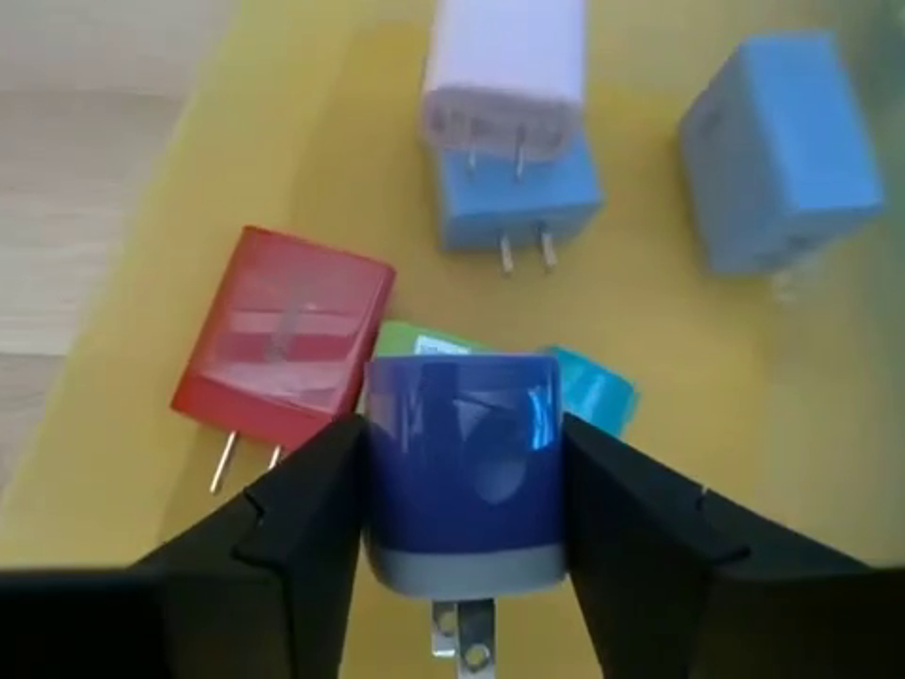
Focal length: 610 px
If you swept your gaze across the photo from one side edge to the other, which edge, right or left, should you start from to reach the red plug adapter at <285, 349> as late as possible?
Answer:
right
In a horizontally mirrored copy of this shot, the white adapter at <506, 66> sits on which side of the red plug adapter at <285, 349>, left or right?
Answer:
left
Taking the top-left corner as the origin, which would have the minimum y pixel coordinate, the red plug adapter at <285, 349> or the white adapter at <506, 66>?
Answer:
the white adapter
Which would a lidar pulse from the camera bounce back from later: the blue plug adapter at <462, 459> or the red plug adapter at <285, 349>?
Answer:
the red plug adapter
